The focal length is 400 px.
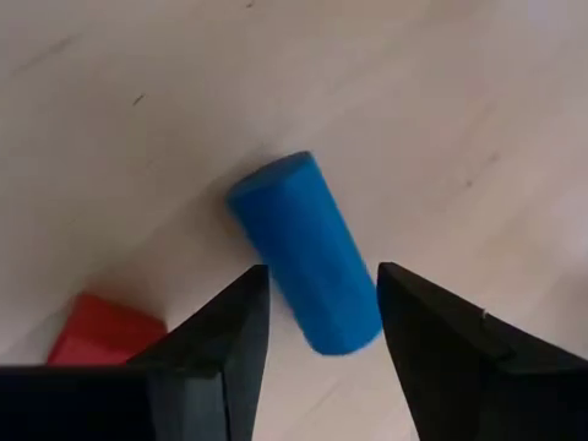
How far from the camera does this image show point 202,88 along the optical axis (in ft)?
0.427

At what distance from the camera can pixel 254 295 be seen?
8.3cm

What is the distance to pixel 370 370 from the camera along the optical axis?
0.549ft

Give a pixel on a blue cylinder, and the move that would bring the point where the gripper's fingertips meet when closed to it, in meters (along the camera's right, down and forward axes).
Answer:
(308, 250), offset (-0.003, -0.010, 0.011)

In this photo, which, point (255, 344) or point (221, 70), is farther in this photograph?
point (221, 70)

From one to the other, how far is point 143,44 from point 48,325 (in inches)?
3.70

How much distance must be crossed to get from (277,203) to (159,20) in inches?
2.75

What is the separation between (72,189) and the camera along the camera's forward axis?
120mm

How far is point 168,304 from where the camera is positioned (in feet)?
0.443

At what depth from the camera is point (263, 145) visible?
5.51 inches

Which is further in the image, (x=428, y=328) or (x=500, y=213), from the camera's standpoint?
(x=500, y=213)

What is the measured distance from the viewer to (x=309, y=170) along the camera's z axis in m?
0.118

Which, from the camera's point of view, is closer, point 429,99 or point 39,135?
point 39,135

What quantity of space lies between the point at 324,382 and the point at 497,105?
0.458 ft

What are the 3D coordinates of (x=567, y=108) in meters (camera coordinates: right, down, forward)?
(0.129, -0.053, 0.188)

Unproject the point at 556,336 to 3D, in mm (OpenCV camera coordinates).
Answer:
(135, 60, 205)

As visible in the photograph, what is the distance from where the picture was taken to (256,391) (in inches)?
3.43
